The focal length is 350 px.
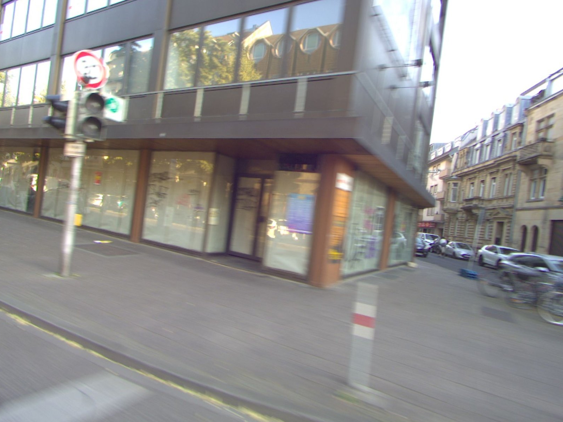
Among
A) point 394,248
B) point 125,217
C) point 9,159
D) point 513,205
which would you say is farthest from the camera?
point 513,205

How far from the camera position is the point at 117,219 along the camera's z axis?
10.9 metres

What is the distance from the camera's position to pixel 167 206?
32.4 ft

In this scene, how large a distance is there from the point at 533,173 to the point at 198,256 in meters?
30.5

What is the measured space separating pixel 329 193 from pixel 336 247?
1.22 meters

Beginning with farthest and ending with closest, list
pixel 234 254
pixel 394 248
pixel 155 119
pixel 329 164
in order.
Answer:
pixel 394 248 → pixel 234 254 → pixel 155 119 → pixel 329 164

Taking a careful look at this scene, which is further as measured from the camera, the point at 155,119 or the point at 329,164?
the point at 155,119

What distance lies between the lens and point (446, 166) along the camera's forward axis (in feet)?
160

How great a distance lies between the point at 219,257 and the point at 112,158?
5.21 meters

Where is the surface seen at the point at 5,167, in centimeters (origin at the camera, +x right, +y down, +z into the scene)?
(-1223, -188, 1499)

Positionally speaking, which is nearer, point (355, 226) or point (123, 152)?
point (355, 226)

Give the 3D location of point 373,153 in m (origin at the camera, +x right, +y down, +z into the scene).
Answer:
(1.78, -1.07, 6.86)

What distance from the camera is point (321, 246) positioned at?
7.41 m

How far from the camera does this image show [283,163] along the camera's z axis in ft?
26.5

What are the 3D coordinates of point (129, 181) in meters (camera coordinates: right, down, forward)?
(-4.78, -0.88, 10.76)

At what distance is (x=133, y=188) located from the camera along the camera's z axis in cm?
1070

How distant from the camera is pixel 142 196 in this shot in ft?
33.8

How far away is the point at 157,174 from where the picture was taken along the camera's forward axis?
1020 cm

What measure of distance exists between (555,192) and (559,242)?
11.7ft

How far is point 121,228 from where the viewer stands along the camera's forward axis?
10.8 metres

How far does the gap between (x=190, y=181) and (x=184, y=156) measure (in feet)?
2.44

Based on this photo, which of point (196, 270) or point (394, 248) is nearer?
point (196, 270)

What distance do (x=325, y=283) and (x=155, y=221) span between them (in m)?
5.46
